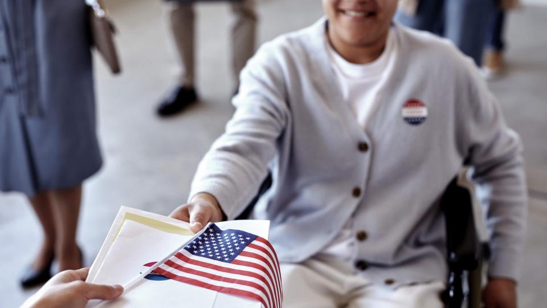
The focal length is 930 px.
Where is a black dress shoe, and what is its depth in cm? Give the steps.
Pixel: (177, 101)
Opposite edges: (158, 113), (195, 90)
Size in the image = sqrt((195 - 158)^2 + (113 - 90)^2) = 44 px
True size ≈ 20.5 cm
Depth = focal length * true size / size in the image = 930 * 20.5 / 44 = 433.3 cm
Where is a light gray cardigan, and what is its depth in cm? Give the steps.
Pixel: (377, 176)
Opposite edges: (224, 133), (523, 183)
Size in the image = sqrt((523 - 224)^2 + (183 - 133)^2) = 303 px
True size ≈ 69.5 cm
Depth = focal length * true size / size in the image = 930 * 69.5 / 303 = 213.3 cm
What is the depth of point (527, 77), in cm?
474.3
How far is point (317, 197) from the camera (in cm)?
214.0
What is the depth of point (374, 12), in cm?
206.2
